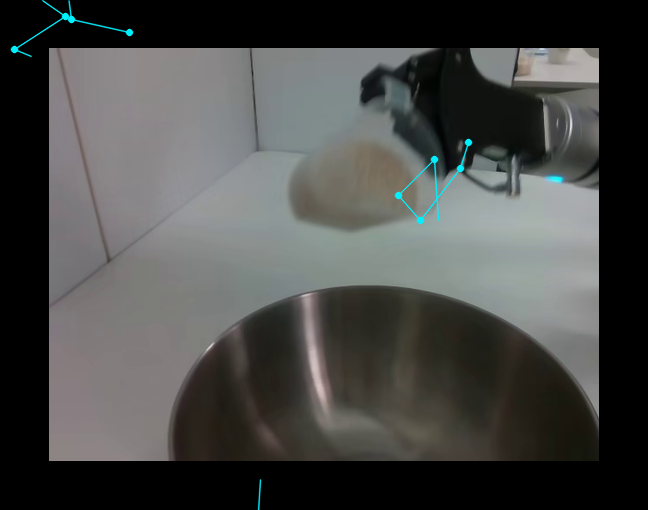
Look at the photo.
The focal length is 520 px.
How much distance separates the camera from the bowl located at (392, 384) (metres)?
0.409 metres
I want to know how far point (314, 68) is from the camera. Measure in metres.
0.803 metres
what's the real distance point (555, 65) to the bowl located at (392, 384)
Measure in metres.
1.553 metres
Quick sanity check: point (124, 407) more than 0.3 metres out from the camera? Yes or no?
yes
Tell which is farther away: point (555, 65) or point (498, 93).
point (555, 65)
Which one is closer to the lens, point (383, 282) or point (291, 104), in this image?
point (383, 282)
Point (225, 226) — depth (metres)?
0.651 metres
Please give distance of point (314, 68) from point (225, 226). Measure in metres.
0.313 metres
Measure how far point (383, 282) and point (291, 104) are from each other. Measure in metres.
0.423 metres
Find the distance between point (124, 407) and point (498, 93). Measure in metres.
0.357 metres
